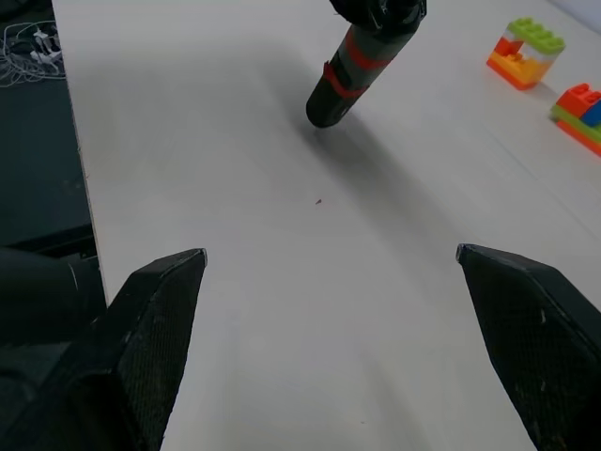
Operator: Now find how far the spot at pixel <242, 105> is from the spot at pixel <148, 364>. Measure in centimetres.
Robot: Estimated: 32.2 centimeters.
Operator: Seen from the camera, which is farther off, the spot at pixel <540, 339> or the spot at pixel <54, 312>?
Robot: My answer is the spot at pixel <54, 312>.
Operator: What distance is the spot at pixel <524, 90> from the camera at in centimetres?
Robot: Maybe 47.7 centimeters.
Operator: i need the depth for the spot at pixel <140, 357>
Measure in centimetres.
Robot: I'd estimate 6.2 centimeters.
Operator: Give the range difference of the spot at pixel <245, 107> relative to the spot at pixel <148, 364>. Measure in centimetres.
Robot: 28.8 centimeters, approximately.
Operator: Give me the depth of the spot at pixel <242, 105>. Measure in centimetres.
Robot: About 35.4 centimeters from the camera.
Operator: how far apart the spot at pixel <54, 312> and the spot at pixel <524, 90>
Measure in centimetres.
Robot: My estimate is 62.9 centimeters.
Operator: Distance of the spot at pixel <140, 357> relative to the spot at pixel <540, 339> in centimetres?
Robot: That's roughly 7.1 centimeters.
